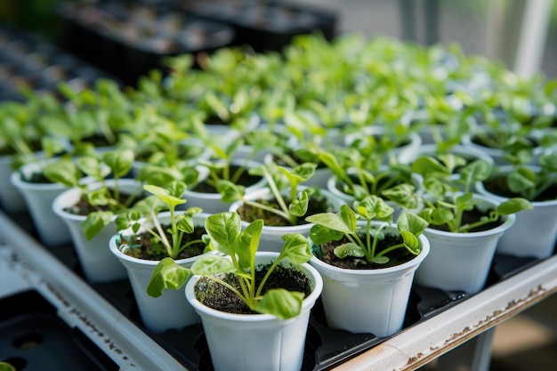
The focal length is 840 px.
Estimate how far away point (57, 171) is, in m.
0.65
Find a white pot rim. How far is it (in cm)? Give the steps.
Pixel: (256, 316)
Edge pixels: (192, 305), (322, 287)
Apparent size = sqrt((322 - 192)**2 + (305 - 287)**2) = 131 px
Real size ~ 7.7 cm
Depth = focal length * real size / apparent size = 840 * 7.7 / 131 = 49.4 cm
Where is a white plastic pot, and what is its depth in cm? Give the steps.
Pixel: (169, 299)
Edge pixels: (159, 213), (169, 328)
Apparent size = sqrt((169 - 159)**2 + (328 - 213)**2) = 115 px
Real size ~ 7.9 cm
Depth = focal length * real size / apparent size = 840 * 7.9 / 115 = 57.7 cm
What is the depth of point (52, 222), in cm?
69.7
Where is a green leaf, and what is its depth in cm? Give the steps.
Pixel: (280, 303)
Edge pixels: (254, 306), (302, 302)
Apparent size = sqrt((302 - 254)**2 + (306 - 302)**2) = 48 px
Real size ~ 2.8 cm
Depth = focal length * real size / apparent size = 840 * 2.8 / 48 = 49.0 cm
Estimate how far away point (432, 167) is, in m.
0.63
